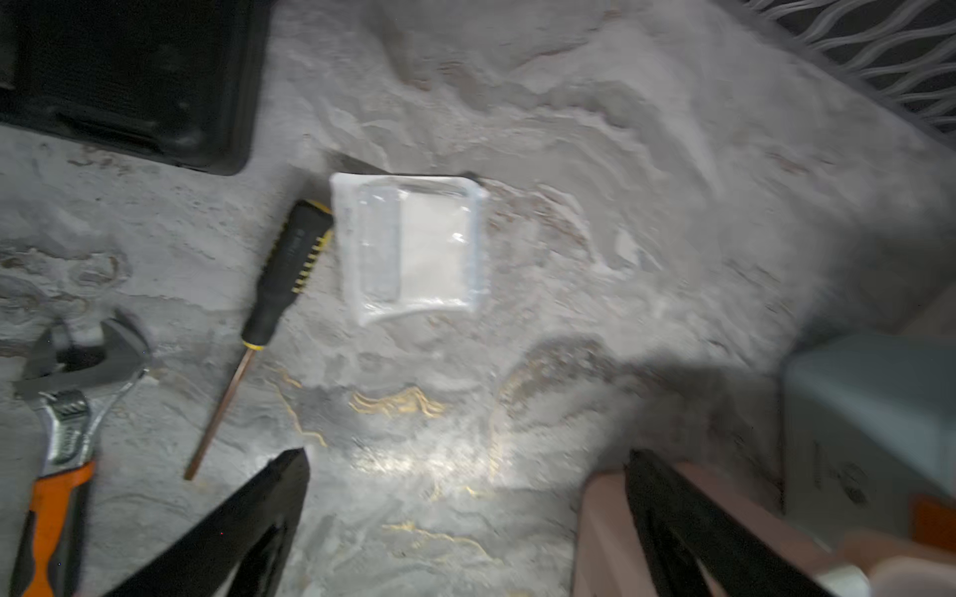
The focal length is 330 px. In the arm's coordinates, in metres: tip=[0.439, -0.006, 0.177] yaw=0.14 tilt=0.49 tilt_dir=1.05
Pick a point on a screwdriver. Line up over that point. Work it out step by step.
Screwdriver: pixel (306, 233)
Spot straight below the gripper: (403, 336)
Offset right in the picture ~ -0.058 m
Offset up in the picture ~ 0.069 m
Picture right, in the arm's axes = (cos(yaw), sin(yaw)) = (cos(0.14), sin(0.14)) = (0.990, 0.140)
Picture up, in the arm's axes = (-sin(yaw), cos(yaw)) = (-0.140, 0.990)
Move = offset right * picture right + offset up * picture up = -0.058 * (0.990, 0.140) + 0.069 * (-0.140, 0.990) = (-0.067, 0.060) m
New position = tip + move = (0.439, -0.006) + (-0.067, 0.060) = (0.372, 0.054) m
Distance to move = sqrt((-0.067)**2 + 0.060**2) = 0.090 m
Lined up already (within 0.02 m)? 0.090 >= 0.02, so no
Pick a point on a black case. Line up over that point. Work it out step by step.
Black case: pixel (134, 77)
Spot straight below the gripper: (403, 336)
Offset right in the picture ~ -0.125 m
Offset up in the picture ~ 0.133 m
Picture right, in the arm's axes = (cos(yaw), sin(yaw)) = (cos(0.14), sin(0.14)) = (0.990, 0.140)
Picture up, in the arm's axes = (-sin(yaw), cos(yaw)) = (-0.140, 0.990)
Move = offset right * picture right + offset up * picture up = -0.125 * (0.990, 0.140) + 0.133 * (-0.140, 0.990) = (-0.142, 0.114) m
New position = tip + move = (0.439, -0.006) + (-0.142, 0.114) = (0.297, 0.108) m
Distance to move = sqrt((-0.142)**2 + 0.114**2) = 0.182 m
Lined up already (within 0.02 m)? 0.182 >= 0.02, so no
